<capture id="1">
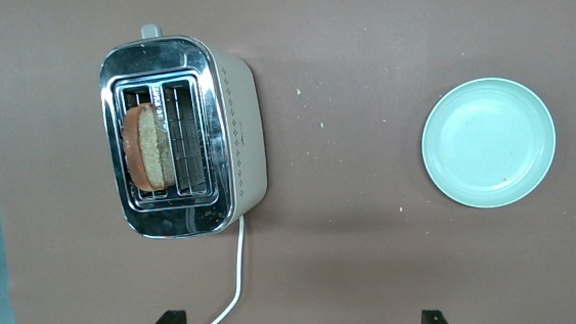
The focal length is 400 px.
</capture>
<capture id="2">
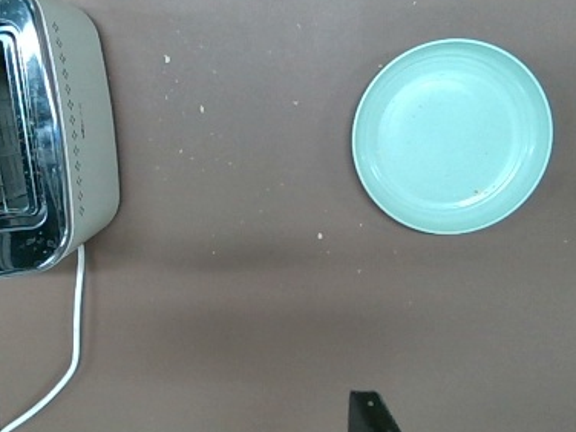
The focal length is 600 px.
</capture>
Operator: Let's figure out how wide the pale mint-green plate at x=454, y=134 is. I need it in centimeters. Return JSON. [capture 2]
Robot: {"estimate_cm": 20.0}
